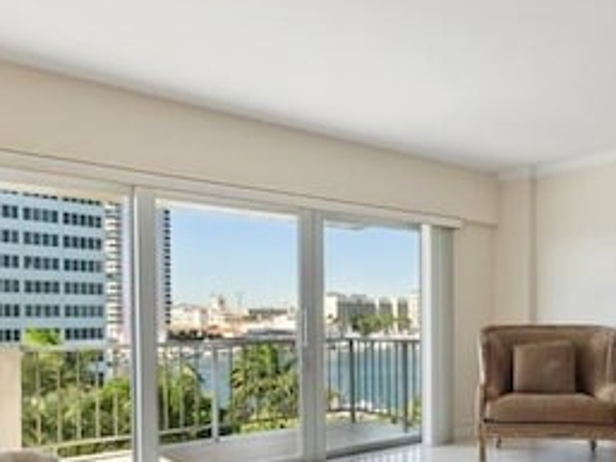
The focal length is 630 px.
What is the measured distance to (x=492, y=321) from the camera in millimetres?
5305

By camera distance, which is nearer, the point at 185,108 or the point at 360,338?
the point at 185,108

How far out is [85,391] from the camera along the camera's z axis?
400 cm

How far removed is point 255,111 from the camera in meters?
4.13

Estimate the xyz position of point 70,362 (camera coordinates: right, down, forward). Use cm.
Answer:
(-132, 80, 393)

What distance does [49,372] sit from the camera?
3.91 meters

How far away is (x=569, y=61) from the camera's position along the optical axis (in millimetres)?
3098

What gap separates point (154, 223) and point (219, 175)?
48cm

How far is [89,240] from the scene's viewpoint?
3.93 meters

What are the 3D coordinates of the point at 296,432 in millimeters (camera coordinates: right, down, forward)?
(-68, 1433, 4399)

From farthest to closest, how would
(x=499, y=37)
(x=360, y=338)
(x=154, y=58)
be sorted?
(x=360, y=338) > (x=154, y=58) > (x=499, y=37)

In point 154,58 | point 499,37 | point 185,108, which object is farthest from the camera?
point 185,108

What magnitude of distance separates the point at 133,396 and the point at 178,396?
0.45 m

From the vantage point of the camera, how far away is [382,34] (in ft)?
9.79

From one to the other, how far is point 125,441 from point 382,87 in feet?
8.72

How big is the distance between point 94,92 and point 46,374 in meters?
1.60

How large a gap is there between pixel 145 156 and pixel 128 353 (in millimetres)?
1129

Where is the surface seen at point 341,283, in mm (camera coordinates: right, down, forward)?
(275, 409, 4702)

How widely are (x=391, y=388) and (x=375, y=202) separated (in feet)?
5.18

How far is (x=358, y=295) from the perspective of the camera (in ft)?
15.8

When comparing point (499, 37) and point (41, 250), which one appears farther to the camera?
point (41, 250)

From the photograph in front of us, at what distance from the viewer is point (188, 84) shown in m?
3.78

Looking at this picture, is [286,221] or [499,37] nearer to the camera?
[499,37]
